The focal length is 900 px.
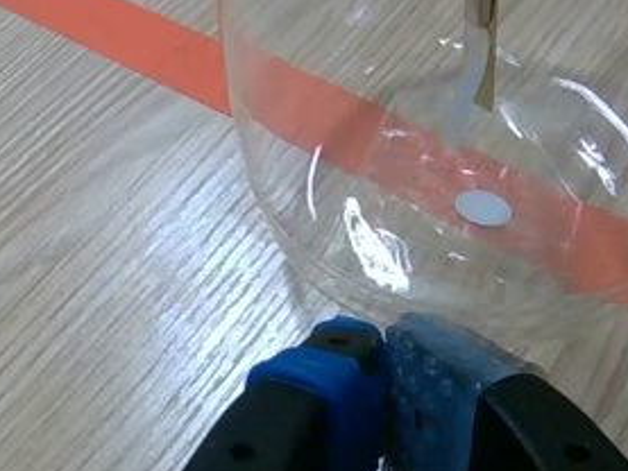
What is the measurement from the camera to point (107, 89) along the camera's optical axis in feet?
0.774

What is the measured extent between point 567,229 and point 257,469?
106 millimetres

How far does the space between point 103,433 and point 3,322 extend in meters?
0.039

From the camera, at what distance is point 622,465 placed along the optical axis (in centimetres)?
10.6

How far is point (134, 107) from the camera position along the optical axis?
23.0 cm

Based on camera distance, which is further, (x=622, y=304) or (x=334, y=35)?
(x=334, y=35)

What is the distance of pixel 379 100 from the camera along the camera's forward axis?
219 millimetres

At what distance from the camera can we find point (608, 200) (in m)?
0.192

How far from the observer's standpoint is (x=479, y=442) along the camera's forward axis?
0.400 ft

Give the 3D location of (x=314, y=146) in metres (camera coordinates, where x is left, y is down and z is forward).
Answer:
(0.000, -0.021, 0.213)

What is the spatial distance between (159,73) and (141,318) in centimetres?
7.6

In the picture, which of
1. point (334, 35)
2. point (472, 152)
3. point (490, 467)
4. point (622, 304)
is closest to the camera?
point (490, 467)

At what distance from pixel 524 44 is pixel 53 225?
122mm

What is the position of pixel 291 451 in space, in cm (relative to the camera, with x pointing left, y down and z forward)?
(0.3, 2.7, 11.0)

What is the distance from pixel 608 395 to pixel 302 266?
0.068 meters

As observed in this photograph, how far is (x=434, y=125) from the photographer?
0.211 m

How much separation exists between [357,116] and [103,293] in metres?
0.073

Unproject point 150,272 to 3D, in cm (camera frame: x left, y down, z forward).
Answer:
(3.6, 0.9, 19.8)

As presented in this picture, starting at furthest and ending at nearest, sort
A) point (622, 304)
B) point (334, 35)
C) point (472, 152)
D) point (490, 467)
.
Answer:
point (334, 35), point (472, 152), point (622, 304), point (490, 467)

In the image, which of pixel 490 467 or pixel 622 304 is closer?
pixel 490 467

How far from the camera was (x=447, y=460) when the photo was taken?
0.426 ft

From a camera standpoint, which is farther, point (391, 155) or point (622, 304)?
point (391, 155)

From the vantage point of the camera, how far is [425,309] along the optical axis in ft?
0.596
